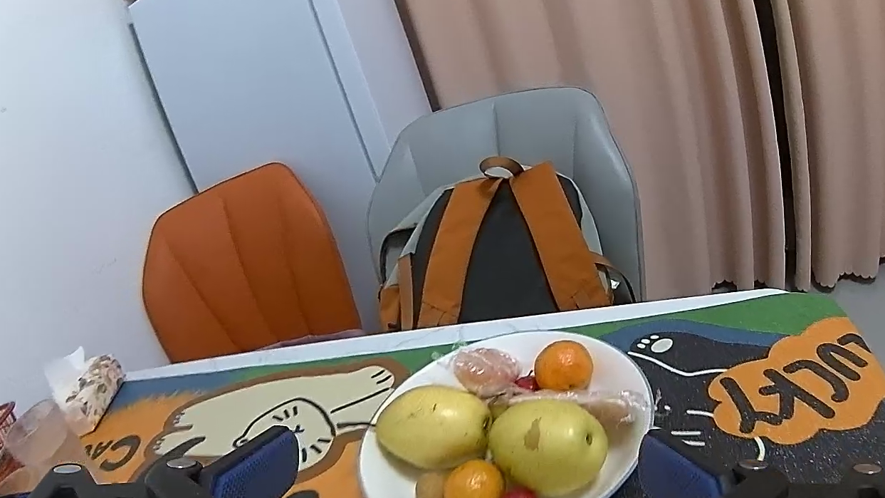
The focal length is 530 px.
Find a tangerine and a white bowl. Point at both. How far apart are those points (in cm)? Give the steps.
Tangerine: at (563, 365), depth ≈ 37.3 cm
White bowl: at (385, 478), depth ≈ 35.3 cm
Offset in the image plane ≈ 14.7 cm
Depth offset = 37.3 − 35.3 = 2.0 cm
Straight-line distance = √(offset in the image plane² + depth offset²) = √(14.7² + 2.0²) = 14.8 cm
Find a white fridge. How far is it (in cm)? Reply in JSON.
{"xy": [274, 47], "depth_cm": 100.0}
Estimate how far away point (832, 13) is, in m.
1.042
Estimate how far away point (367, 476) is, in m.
0.345
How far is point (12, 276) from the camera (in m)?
0.715
